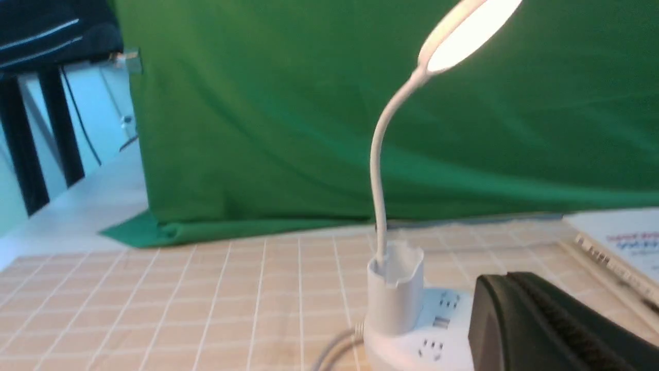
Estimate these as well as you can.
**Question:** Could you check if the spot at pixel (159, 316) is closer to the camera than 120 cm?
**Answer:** yes

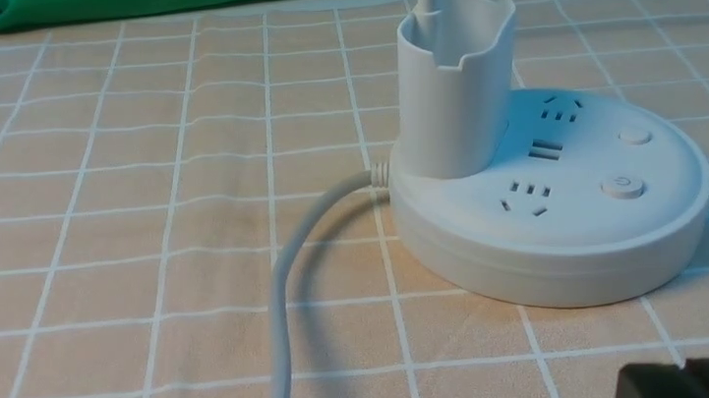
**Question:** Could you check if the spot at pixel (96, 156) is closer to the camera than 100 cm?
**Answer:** yes

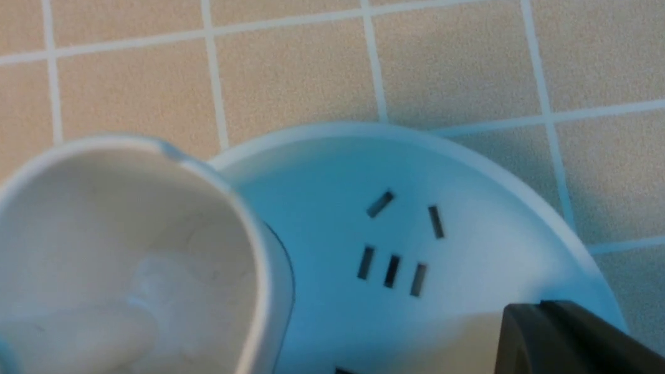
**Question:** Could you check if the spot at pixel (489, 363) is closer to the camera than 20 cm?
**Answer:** yes

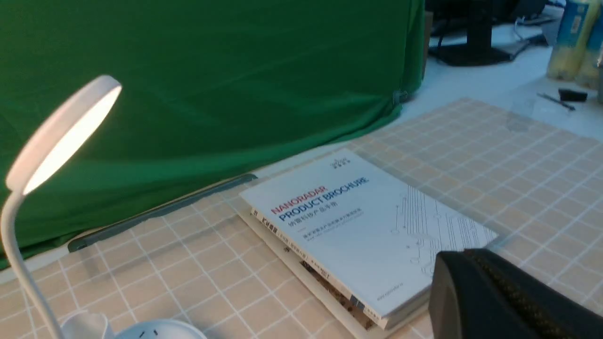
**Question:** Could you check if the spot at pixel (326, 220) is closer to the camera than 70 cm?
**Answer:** yes

